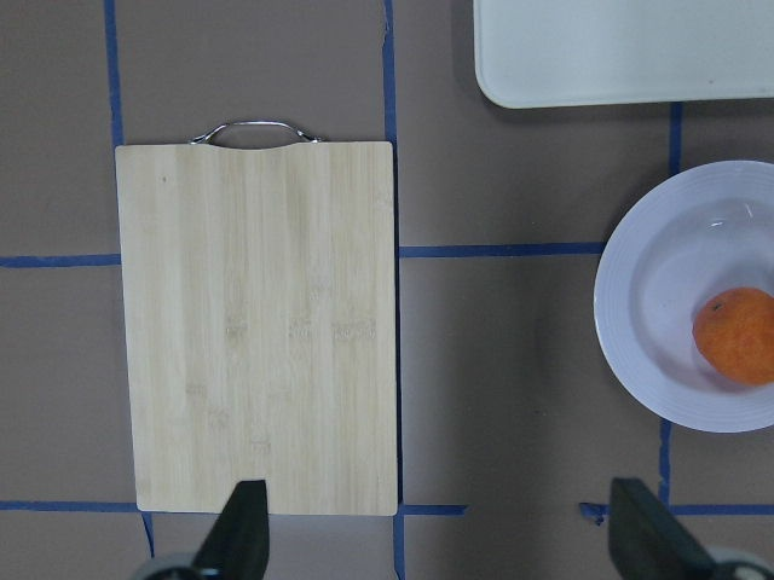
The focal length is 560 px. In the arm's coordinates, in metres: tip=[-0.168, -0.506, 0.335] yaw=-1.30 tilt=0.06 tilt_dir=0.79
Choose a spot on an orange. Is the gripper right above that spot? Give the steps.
Orange: at (734, 323)
Going straight down, the gripper lands at: (419, 333)
Gap right in the picture ~ 0.248 m
Gap up in the picture ~ 0.010 m
Picture right, in the arm's axes = (cos(yaw), sin(yaw)) = (cos(-1.30), sin(-1.30)) = (0.267, -0.964)
Picture up, in the arm's axes = (-sin(yaw), cos(yaw)) = (0.964, 0.267)
Move = gap right * picture right + gap up * picture up = 0.248 * (0.267, -0.964) + 0.010 * (0.964, 0.267) = (0.076, -0.236) m
Goal = tip + move = (-0.168, -0.506) + (0.076, -0.236) = (-0.092, -0.742) m
Distance to move = sqrt(0.076**2 + (-0.236)**2) = 0.248 m
Lined up (within 0.02 m)? 0.248 >= 0.02, so no
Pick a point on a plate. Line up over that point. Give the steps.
Plate: at (694, 241)
Going straight down, the gripper lands at: (419, 333)
Gap right in the picture ~ 0.232 m
Gap up in the picture ~ 0.076 m
Picture right, in the arm's axes = (cos(yaw), sin(yaw)) = (cos(-1.30), sin(-1.30)) = (0.267, -0.964)
Picture up, in the arm's axes = (-sin(yaw), cos(yaw)) = (0.964, 0.267)
Move = gap right * picture right + gap up * picture up = 0.232 * (0.267, -0.964) + 0.076 * (0.964, 0.267) = (0.135, -0.203) m
Goal = tip + move = (-0.168, -0.506) + (0.135, -0.203) = (-0.033, -0.709) m
Distance to move = sqrt(0.135**2 + (-0.203)**2) = 0.244 m
Lined up before moving (within 0.02 m)? 0.244 >= 0.02, so no
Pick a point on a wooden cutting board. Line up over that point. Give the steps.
Wooden cutting board: at (259, 253)
Going straight down, the gripper lands at: (419, 333)
Gap right in the picture ~ -0.137 m
Gap up in the picture ~ 0.074 m
Picture right, in the arm's axes = (cos(yaw), sin(yaw)) = (cos(-1.30), sin(-1.30)) = (0.267, -0.964)
Picture up, in the arm's axes = (-sin(yaw), cos(yaw)) = (0.964, 0.267)
Move = gap right * picture right + gap up * picture up = -0.137 * (0.267, -0.964) + 0.074 * (0.964, 0.267) = (0.035, 0.152) m
Goal = tip + move = (-0.168, -0.506) + (0.035, 0.152) = (-0.133, -0.354) m
Distance to move = sqrt(0.035**2 + 0.152**2) = 0.156 m
Lined up before moving (within 0.02 m)? 0.156 >= 0.02, so no
